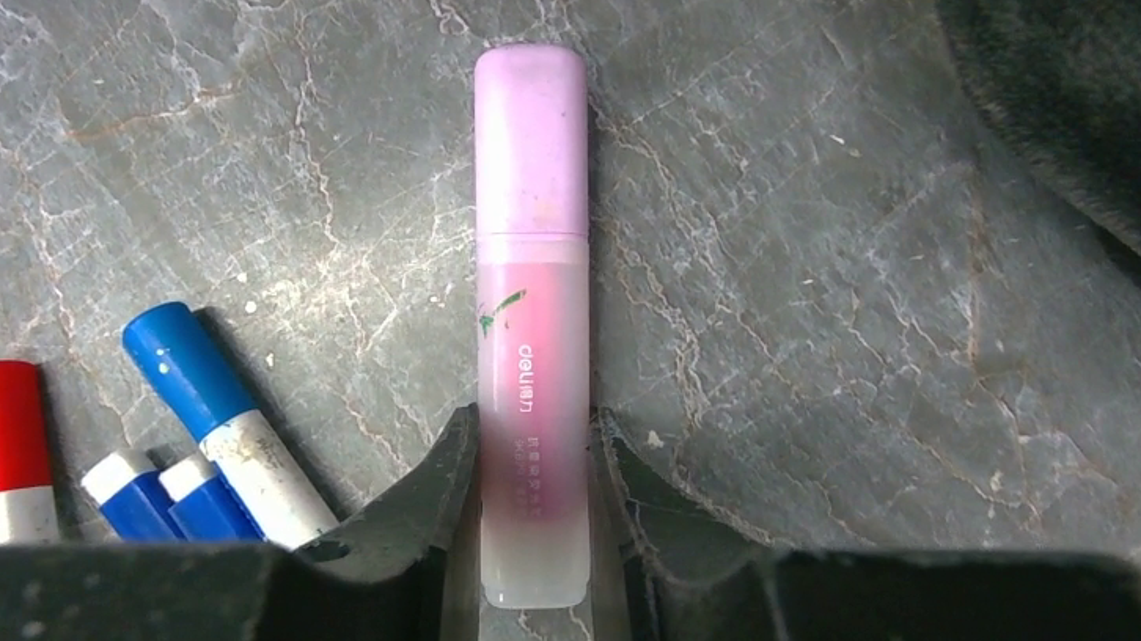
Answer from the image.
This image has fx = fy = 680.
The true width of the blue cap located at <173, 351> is 1.6 cm.
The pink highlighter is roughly 2.3 cm across.
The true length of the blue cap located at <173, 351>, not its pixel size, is 3.0 cm.
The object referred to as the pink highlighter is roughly 11.5 cm long.
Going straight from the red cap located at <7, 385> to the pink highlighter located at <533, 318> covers 12.3 cm.
